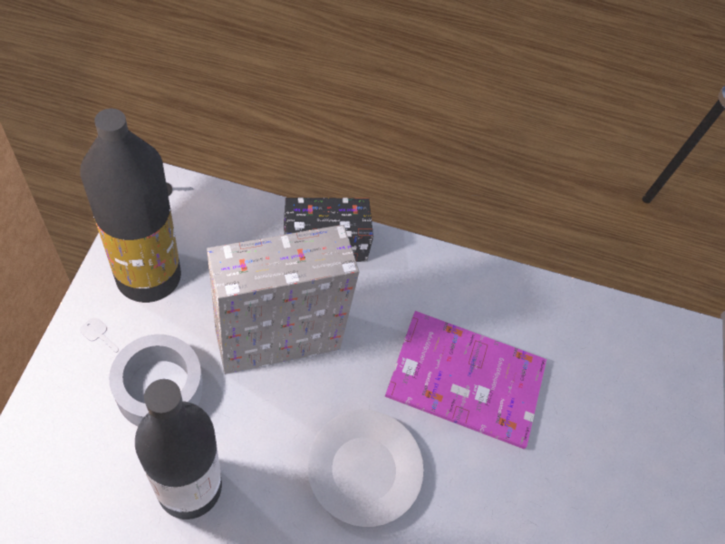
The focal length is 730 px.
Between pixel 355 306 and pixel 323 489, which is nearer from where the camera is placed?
pixel 323 489

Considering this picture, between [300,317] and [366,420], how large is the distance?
0.166 m

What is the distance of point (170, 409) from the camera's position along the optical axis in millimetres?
601

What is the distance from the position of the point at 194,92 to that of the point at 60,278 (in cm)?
91.3

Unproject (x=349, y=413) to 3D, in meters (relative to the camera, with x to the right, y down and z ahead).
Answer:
(-0.017, 0.178, 0.915)

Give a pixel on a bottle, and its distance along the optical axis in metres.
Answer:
[131, 209], 0.795 metres

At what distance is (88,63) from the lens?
2224mm

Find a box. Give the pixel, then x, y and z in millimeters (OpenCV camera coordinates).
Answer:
[282,296], at (-88, 27, 800)

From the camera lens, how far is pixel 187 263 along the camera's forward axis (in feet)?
3.329

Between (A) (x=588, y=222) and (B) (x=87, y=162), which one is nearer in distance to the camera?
(B) (x=87, y=162)

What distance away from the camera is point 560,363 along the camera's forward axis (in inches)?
39.81

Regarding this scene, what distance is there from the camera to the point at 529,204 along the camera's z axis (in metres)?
2.169

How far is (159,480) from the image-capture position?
705 millimetres

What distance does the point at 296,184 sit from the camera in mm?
2096

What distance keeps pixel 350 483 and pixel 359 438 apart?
58 mm

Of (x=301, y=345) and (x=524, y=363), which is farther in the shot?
(x=524, y=363)

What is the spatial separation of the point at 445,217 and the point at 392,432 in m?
1.259

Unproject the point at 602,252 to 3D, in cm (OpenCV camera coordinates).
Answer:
(69.6, -5.7, 211.4)

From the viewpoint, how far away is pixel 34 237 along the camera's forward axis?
1347 millimetres
